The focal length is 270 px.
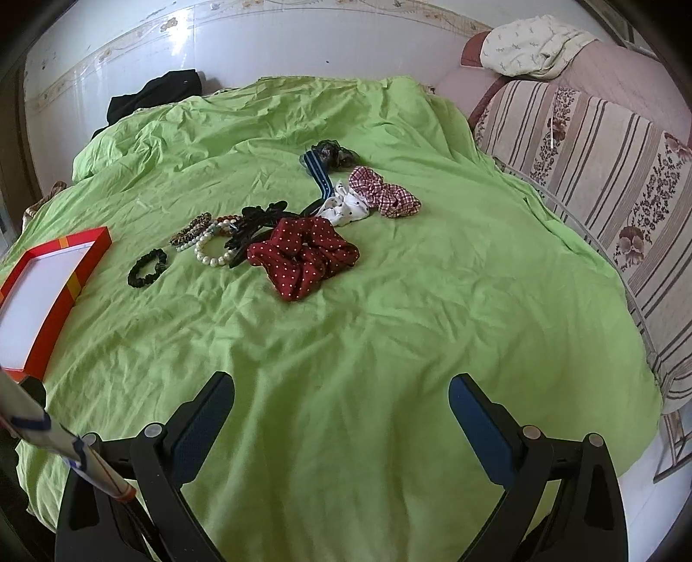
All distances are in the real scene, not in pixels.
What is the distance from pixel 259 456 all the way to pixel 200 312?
0.464 feet

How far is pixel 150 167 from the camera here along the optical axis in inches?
18.08

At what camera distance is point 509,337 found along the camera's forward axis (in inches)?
8.26

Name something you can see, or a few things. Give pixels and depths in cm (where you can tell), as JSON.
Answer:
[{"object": "blue striped band", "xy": [318, 172]}, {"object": "red-checked scrunchie", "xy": [384, 194], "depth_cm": 30.6}, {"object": "dark gauzy scrunchie", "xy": [333, 154], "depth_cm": 43.0}, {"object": "white dotted scrunchie", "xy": [348, 207], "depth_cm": 32.7}]

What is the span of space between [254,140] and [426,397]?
22.68 inches

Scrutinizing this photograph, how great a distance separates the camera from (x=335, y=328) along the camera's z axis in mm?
214

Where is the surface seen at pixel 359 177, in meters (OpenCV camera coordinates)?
(0.022, -0.156, 0.319)

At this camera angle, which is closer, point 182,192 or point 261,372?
point 261,372

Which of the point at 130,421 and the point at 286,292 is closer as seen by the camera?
the point at 130,421

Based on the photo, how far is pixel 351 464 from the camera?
13.8cm

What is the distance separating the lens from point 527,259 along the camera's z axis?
11.47 inches

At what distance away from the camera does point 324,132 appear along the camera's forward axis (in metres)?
0.50

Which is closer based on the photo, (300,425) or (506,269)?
(300,425)

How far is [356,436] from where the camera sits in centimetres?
15.0

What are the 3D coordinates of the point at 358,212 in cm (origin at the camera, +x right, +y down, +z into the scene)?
(2.2, -11.0, 32.7)

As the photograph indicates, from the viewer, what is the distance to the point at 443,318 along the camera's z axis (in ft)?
0.73

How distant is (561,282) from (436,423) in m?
0.28

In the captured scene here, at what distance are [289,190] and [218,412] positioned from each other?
37.9cm
